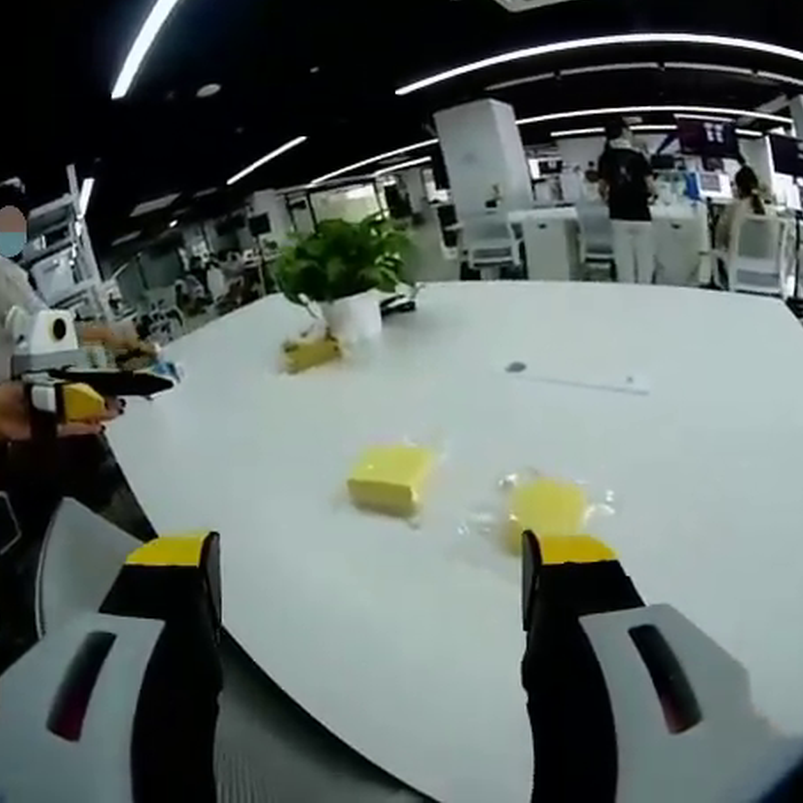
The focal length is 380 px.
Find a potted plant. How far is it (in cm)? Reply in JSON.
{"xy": [337, 266], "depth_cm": 80.9}
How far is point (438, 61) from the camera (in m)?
3.128
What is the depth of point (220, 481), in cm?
55.3
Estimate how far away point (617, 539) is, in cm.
28.2
